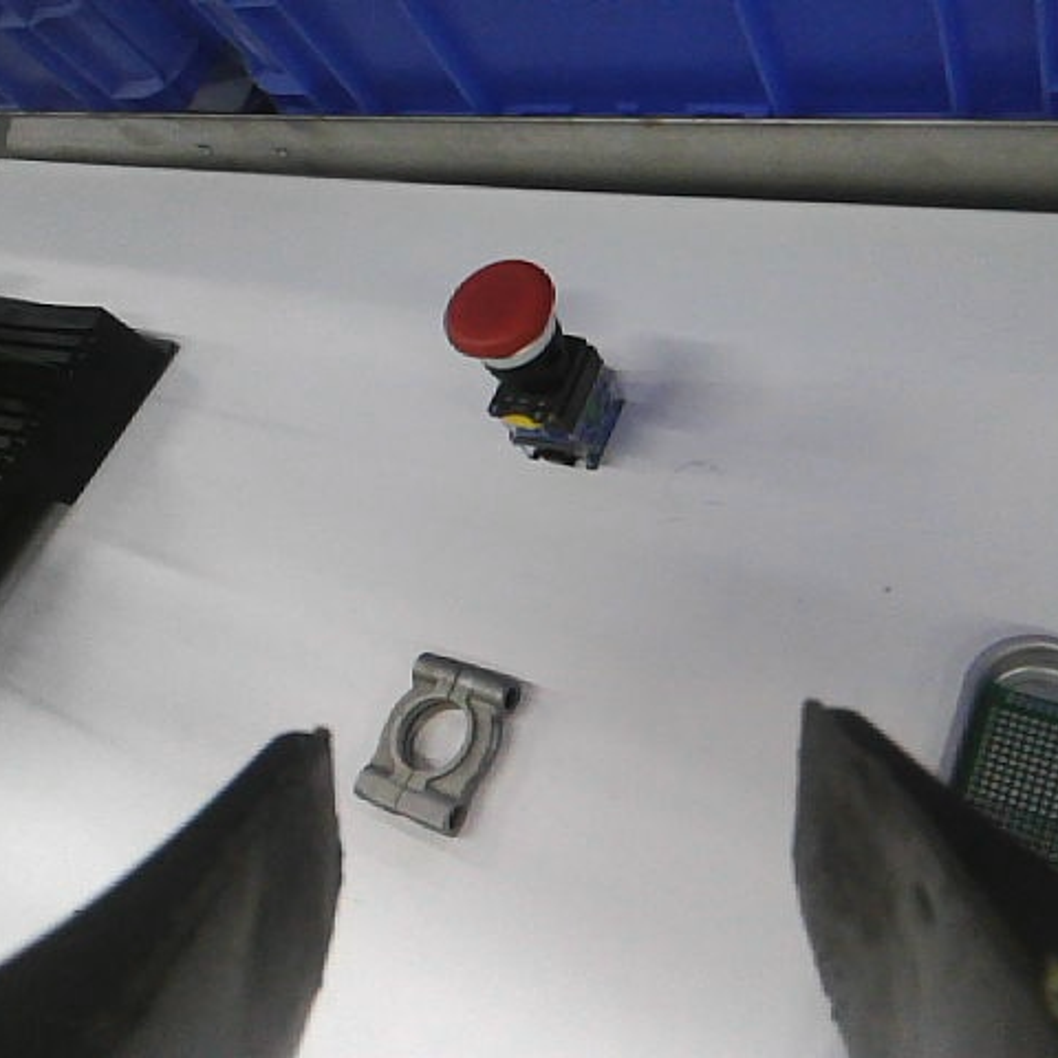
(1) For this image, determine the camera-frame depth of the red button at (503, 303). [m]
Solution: Approximately 0.347m.
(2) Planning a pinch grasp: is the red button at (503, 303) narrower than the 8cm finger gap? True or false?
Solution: True.
